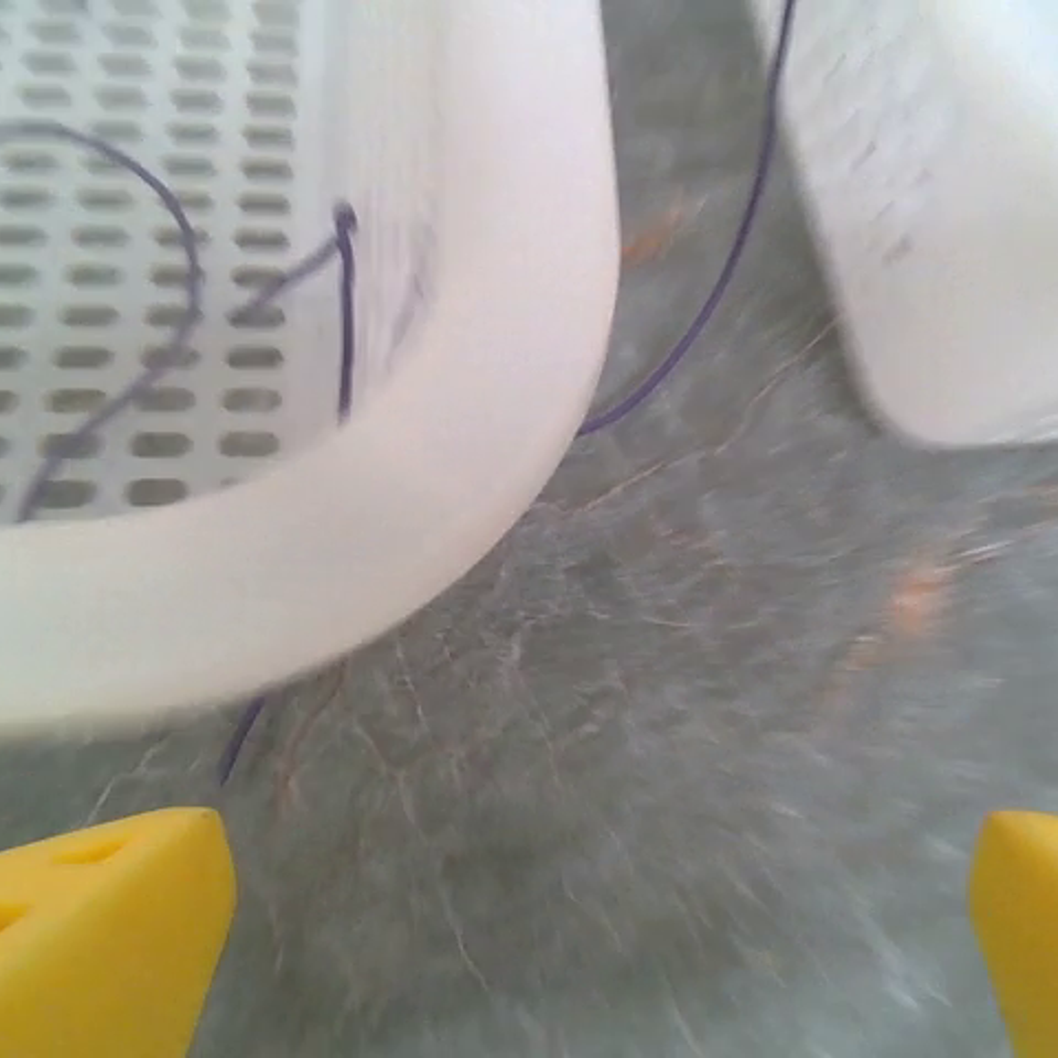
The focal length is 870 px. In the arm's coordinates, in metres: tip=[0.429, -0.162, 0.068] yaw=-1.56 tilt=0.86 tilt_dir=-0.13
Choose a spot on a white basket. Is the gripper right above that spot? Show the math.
White basket: pixel (14, 607)
Going straight down, the gripper lands at: (552, 868)
Error right in the picture ≈ -0.042 m
Error up in the picture ≈ 0.012 m
Picture right, in the arm's axes = (cos(yaw), sin(yaw)) = (cos(-1.56), sin(-1.56)) = (0.011, -1.000)
Picture up, in the arm's axes = (-sin(yaw), cos(yaw)) = (1.000, 0.011)
Move = error right × picture right + error up × picture up = -0.042 × (0.011, -1.000) + 0.012 × (1.000, 0.011) = (0.012, 0.042) m
Target = tip + move = (0.429, -0.162) + (0.012, 0.042) = (0.441, -0.120) m
Length of the move = √(0.012² + 0.042²) = 0.044 m
Lined up (within 0.02 m)? 0.044 ≥ 0.02, so no
